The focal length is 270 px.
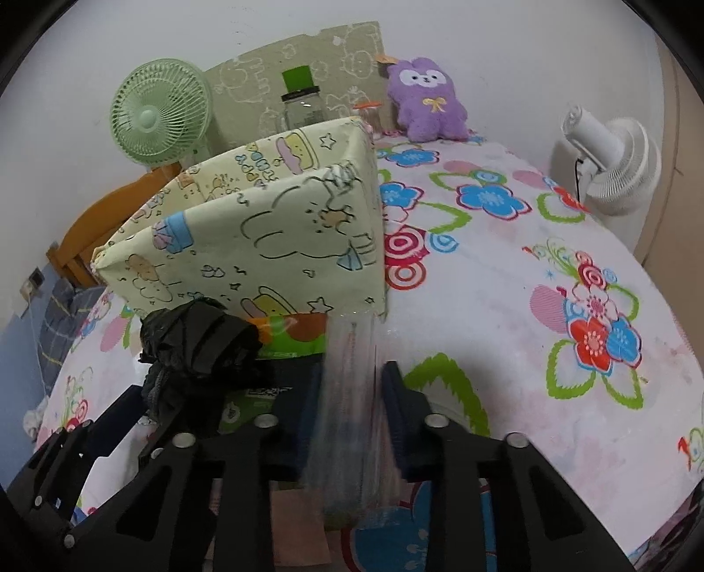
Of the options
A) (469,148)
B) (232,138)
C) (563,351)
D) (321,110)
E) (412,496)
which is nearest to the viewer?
(412,496)

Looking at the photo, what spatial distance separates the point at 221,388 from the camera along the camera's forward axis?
12.5 centimetres

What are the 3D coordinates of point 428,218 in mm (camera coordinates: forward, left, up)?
(232, -72, 76)

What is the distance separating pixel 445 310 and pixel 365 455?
98 millimetres

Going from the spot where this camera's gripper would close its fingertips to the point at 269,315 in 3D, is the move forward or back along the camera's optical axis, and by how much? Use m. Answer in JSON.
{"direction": "forward", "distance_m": 0.027}

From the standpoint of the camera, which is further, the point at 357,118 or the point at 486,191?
the point at 486,191

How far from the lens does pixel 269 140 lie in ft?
0.683

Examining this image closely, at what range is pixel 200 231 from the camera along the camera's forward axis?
11.1 centimetres

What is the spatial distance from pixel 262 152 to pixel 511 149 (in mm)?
645

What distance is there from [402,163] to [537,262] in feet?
0.828

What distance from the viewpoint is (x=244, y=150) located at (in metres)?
0.214

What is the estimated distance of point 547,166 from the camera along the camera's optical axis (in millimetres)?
545

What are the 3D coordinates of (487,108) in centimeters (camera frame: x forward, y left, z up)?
(46.0, -32.7, 46.1)

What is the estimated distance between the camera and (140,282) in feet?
0.453

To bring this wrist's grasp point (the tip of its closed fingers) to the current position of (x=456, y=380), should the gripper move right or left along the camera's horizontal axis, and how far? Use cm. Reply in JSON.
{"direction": "right", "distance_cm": 5.3}

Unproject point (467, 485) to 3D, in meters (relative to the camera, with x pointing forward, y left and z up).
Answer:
(0.051, -0.029, -0.045)

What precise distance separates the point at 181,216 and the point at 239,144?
0.579m

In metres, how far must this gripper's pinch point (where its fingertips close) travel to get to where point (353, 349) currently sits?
0.013

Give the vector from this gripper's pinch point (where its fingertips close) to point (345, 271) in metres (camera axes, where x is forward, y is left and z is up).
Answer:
(0.001, 0.003, 0.051)

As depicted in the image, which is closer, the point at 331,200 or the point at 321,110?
the point at 331,200

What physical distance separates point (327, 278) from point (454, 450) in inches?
3.83

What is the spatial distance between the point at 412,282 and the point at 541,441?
0.424 ft

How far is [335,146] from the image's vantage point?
0.688ft

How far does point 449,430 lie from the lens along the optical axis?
0.072 metres

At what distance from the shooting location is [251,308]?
0.153m

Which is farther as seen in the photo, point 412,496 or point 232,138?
point 232,138

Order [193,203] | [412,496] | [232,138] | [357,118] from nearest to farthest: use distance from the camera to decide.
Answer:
[412,496] < [357,118] < [193,203] < [232,138]
